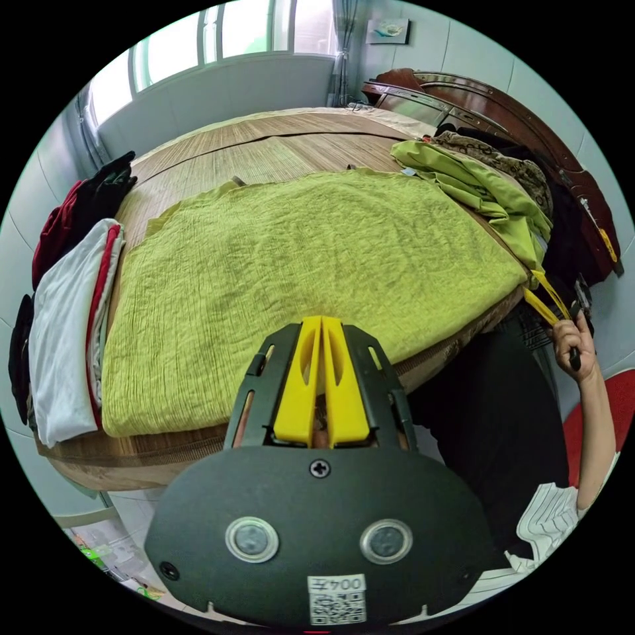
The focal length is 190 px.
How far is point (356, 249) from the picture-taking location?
0.752 ft

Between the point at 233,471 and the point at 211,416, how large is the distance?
0.13m

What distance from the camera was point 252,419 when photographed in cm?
6.3

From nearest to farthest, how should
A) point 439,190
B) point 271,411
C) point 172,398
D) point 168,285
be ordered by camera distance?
point 271,411
point 172,398
point 168,285
point 439,190

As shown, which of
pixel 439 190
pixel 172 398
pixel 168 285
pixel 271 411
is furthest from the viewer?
pixel 439 190

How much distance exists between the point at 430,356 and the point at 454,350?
0.232ft

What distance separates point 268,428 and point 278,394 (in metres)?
0.01

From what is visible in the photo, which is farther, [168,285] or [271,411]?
[168,285]

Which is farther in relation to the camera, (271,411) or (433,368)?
(433,368)

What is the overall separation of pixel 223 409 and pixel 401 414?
148 mm

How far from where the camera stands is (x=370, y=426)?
0.206 feet

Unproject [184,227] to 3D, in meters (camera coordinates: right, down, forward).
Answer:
(-0.214, -0.151, 0.227)

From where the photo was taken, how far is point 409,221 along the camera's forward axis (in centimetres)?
25.7

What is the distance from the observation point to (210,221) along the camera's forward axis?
0.783 feet

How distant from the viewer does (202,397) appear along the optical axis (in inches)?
5.67

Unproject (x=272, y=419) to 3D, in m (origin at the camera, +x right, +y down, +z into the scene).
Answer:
(-0.018, 0.037, 0.065)

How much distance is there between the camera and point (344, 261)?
8.72 inches

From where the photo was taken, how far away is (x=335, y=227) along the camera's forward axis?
0.799 ft

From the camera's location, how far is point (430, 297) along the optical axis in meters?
0.20

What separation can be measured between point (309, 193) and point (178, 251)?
0.23 meters

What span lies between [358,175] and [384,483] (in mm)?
464

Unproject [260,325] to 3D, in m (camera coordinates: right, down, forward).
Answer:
(-0.060, 0.002, 0.182)

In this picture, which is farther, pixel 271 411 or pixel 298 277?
pixel 298 277
